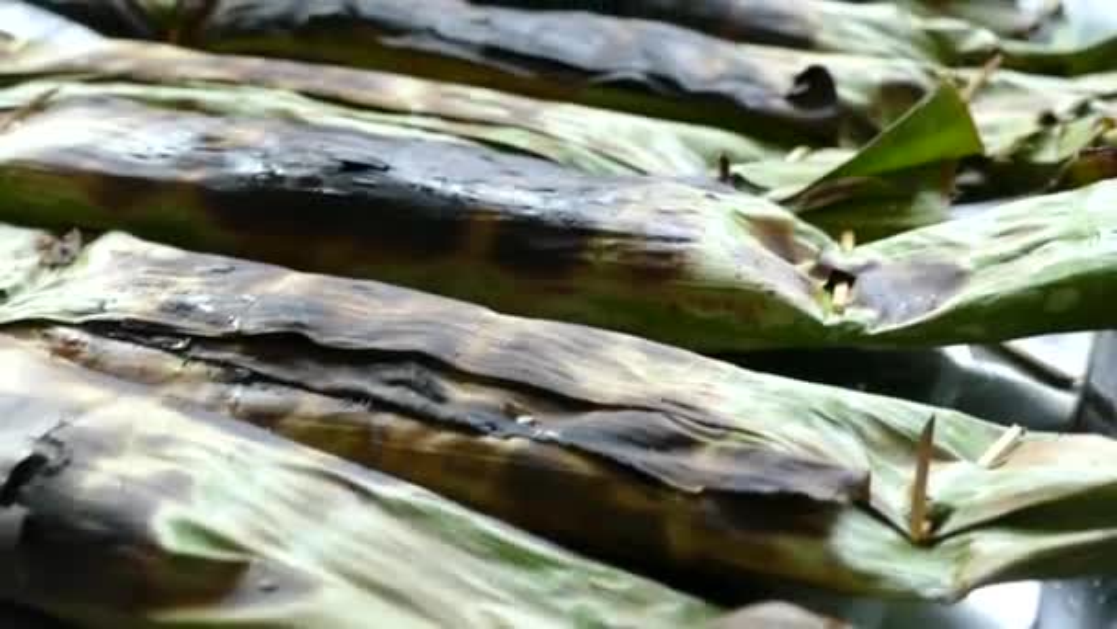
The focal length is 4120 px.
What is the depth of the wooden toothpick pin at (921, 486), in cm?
87.5
